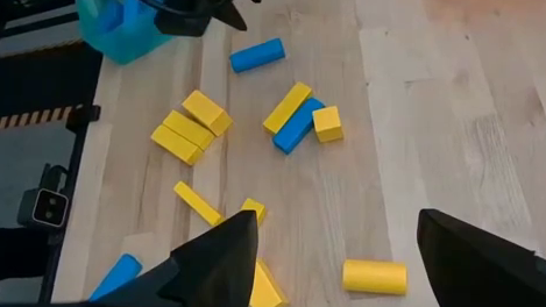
**Question:** If you nudge a selection box from the blue block at (298,125) to the short yellow block at (175,143) on this image using arrow keys, do you press left or right?
**Answer:** left

**Question:** After rotating this photo by 360 degrees, is the short yellow block at (175,143) to the right or left of the blue block at (298,125)?
**Answer:** left

